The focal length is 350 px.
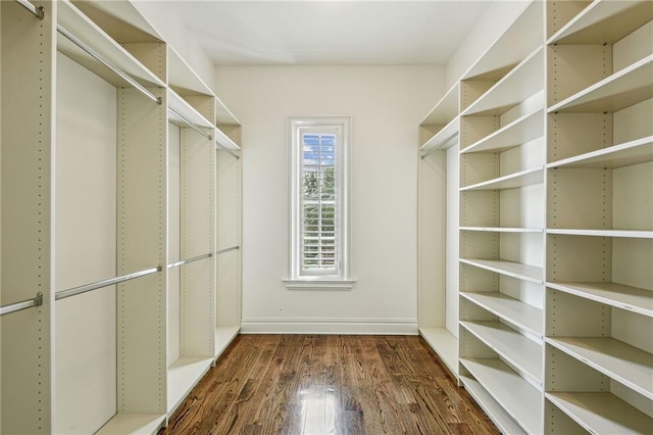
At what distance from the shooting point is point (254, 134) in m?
3.79

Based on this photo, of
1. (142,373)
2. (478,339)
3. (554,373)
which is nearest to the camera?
(554,373)

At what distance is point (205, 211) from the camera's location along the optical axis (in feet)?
9.62

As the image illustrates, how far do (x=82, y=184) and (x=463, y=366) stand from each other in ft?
8.82

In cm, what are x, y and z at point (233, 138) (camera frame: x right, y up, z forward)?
(-100, 84, 376)

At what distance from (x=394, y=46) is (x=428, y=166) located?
4.08 ft

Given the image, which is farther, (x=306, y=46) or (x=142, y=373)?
(x=306, y=46)

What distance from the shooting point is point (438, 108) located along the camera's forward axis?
3.19m

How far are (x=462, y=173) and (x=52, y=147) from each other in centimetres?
241

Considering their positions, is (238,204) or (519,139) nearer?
(519,139)

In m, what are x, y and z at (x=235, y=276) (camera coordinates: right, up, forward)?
(-0.97, -0.62, 3.74)

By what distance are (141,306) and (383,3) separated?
2.73 meters

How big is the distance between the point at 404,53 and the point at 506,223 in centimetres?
197

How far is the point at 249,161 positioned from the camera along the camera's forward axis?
3.79m

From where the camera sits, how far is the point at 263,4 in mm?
2729

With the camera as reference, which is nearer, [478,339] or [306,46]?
[478,339]

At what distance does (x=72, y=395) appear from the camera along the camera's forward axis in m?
1.75

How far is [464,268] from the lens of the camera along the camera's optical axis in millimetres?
2678

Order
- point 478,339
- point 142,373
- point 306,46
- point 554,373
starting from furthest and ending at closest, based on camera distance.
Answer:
point 306,46 → point 478,339 → point 142,373 → point 554,373

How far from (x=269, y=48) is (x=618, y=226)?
309 centimetres

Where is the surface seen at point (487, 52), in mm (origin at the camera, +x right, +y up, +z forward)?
(956, 981, 2096)

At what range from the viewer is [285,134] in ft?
12.4

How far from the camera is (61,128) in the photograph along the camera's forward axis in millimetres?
1681
